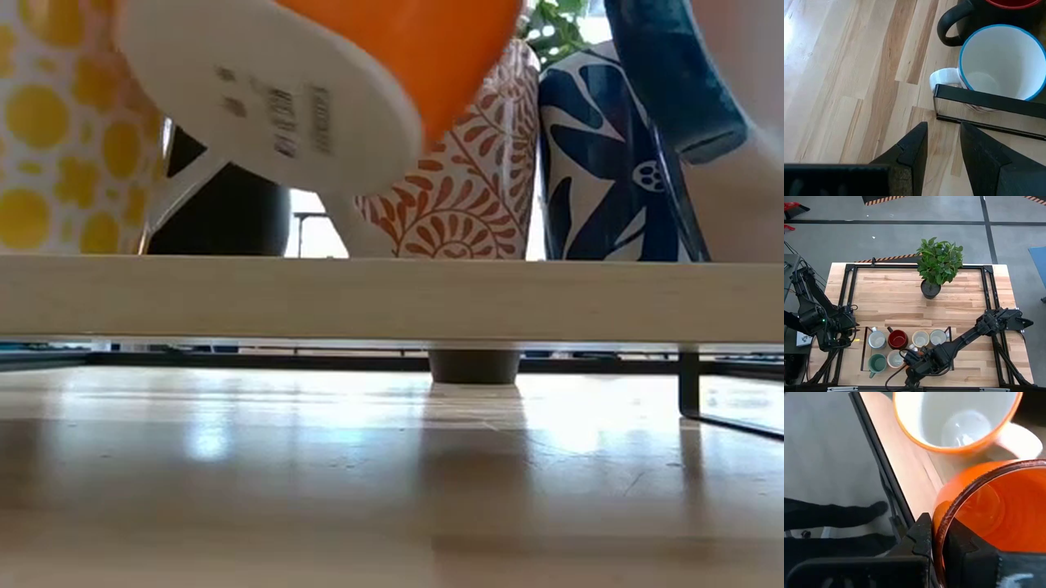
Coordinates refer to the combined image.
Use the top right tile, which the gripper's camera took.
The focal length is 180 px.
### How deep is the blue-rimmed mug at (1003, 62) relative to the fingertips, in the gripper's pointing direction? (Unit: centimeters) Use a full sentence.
Depth-wise, along the approach, the blue-rimmed mug at (1003, 62) lies in front of the fingers by 12.5 cm.

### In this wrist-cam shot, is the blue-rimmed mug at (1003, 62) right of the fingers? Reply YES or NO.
YES

